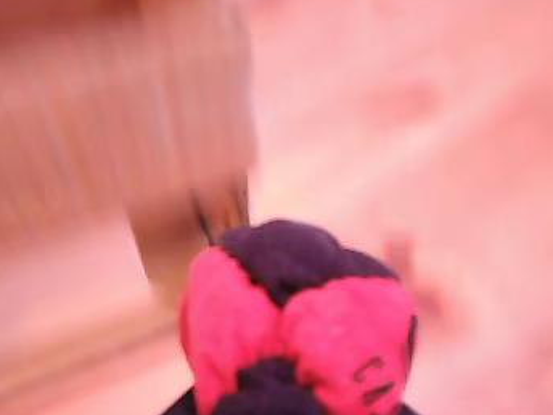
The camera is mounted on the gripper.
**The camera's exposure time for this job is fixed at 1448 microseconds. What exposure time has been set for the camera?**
1448 microseconds

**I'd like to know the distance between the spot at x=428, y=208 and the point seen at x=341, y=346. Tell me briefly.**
About 34.6 centimetres, straight-line.

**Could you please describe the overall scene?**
The scene has a strong pinkish tint and is blurred, particularly in the background. A rounded item in bright pink and dark purple occupies the lower part of the view, with small dark markings on one of its pink sections. Behind it, a brown structure stands at the left, and a pale pinkish surface fills the right.

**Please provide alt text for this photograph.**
A blurred, pink-tinted view of a bright pink and dark padded-looking item in front of a brown structure and a pale surface.

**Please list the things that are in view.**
A bright pink and dark purple padded-looking item, a blurred brown structure, and a pale pinkish surface are in view.

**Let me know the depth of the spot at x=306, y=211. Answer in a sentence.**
It's roughly 42.5 centimetres from the lens.

